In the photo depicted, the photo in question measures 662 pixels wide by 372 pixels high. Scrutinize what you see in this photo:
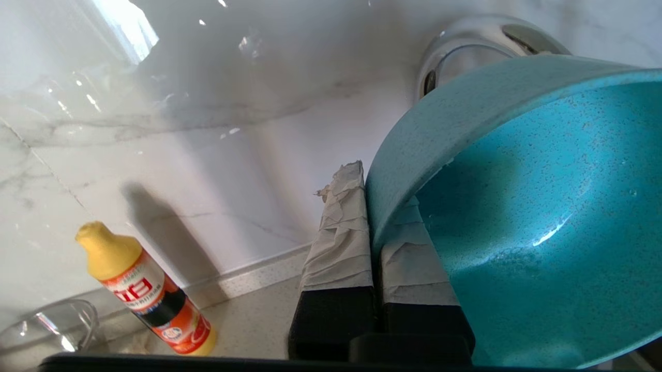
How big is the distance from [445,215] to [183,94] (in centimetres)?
30.8

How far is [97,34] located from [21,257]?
319 millimetres

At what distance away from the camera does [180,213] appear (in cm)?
44.3

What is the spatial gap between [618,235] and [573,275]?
0.028m

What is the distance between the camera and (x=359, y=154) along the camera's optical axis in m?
0.447

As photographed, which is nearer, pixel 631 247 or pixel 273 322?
pixel 631 247

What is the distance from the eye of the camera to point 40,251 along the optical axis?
433 millimetres

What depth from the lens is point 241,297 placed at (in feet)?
1.741

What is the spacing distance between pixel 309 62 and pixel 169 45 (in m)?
0.142

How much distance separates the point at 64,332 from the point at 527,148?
1.993 ft

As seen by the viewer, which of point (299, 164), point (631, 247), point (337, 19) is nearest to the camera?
point (631, 247)

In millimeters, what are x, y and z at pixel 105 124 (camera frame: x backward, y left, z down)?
(-360, 245, -73)

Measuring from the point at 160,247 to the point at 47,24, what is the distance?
0.932ft

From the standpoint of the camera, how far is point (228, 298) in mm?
530

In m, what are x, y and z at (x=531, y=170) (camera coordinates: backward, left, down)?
(-0.166, -0.099, -0.010)

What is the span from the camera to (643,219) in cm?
15.2

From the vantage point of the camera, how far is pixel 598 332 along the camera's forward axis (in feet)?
0.508

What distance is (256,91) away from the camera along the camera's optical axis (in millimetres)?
375

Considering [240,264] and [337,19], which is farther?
[240,264]

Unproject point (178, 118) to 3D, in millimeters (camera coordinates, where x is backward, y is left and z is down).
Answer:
(-373, 171, -82)

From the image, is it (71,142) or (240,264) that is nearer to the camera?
(71,142)

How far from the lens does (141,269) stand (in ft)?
1.196

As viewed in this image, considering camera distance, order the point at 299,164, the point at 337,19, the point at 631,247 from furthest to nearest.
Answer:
1. the point at 299,164
2. the point at 337,19
3. the point at 631,247
